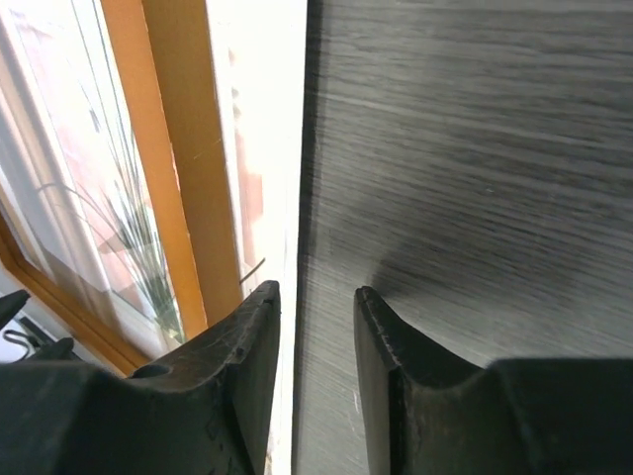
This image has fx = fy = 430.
The distance from the camera to the point at (x=313, y=206) comes out to 14.5 cm.
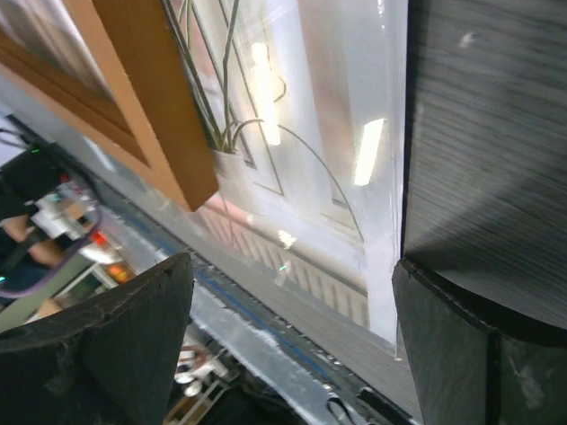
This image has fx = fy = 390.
The distance from the camera to the point at (x=370, y=22) comes out to 8.6 cm.
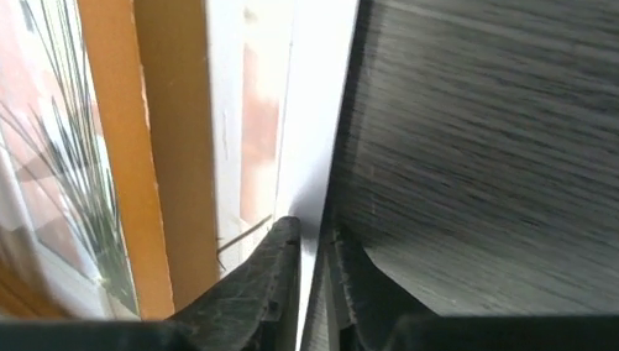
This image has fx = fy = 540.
The distance from the camera to the point at (x=307, y=219) comes out to 14.5 cm.
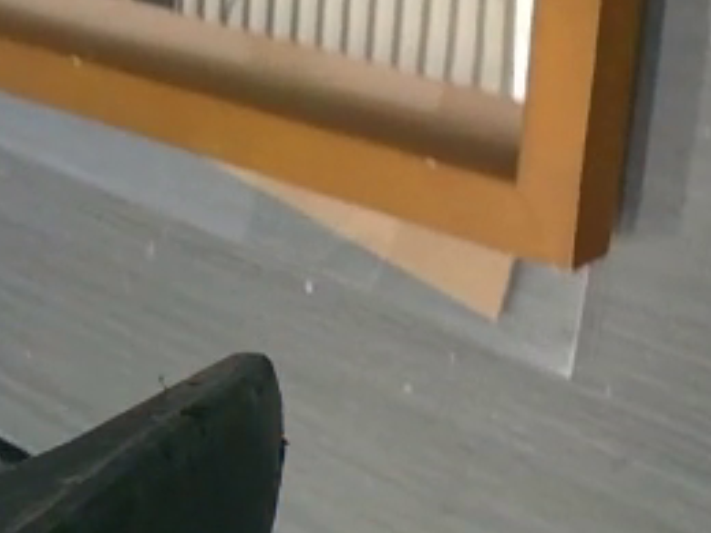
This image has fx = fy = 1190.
The distance from the camera to the point at (x=124, y=433) comes out to 12.4 cm.
